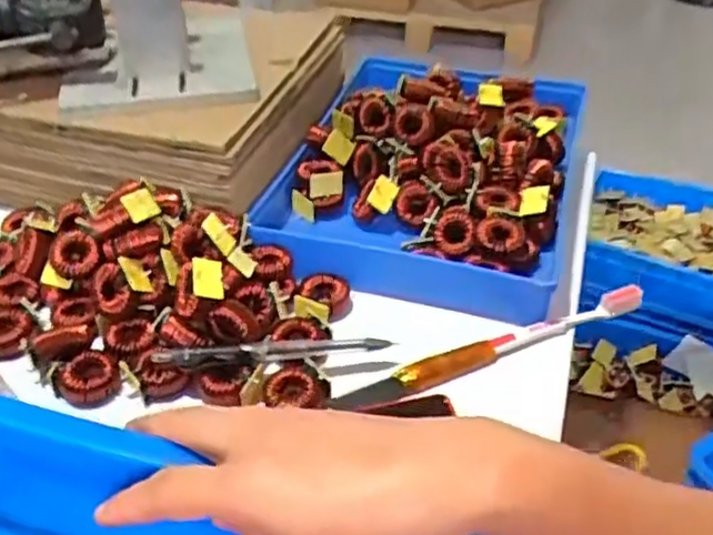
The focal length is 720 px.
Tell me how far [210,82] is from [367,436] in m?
0.40

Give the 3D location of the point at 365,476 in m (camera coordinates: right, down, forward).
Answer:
(0.003, 0.077, 0.263)

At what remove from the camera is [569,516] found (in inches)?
10.46

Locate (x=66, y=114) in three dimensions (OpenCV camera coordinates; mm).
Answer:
(-217, -114, 538)

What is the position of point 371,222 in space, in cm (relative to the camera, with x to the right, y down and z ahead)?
(1.2, -3.6, 57.4)

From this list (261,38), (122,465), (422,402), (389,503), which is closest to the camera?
(389,503)

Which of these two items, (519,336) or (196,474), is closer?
(196,474)

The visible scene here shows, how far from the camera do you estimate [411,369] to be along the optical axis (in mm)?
462

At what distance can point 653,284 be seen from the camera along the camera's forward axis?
1.19 metres

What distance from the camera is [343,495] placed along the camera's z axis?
10.21 inches

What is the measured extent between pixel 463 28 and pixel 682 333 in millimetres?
1461

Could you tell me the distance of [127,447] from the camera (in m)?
0.32

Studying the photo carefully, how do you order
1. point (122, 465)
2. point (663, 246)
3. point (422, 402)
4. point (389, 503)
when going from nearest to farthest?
point (389, 503) → point (122, 465) → point (422, 402) → point (663, 246)

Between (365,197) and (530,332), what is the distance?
177 mm

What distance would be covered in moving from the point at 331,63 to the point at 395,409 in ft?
1.04

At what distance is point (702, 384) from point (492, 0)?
1.35m

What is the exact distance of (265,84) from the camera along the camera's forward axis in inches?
25.01

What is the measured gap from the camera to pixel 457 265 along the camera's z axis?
48.8 centimetres

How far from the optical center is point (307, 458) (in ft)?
0.88

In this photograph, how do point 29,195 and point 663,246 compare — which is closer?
point 29,195

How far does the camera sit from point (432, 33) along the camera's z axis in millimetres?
2504

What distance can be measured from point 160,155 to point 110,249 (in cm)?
8.1
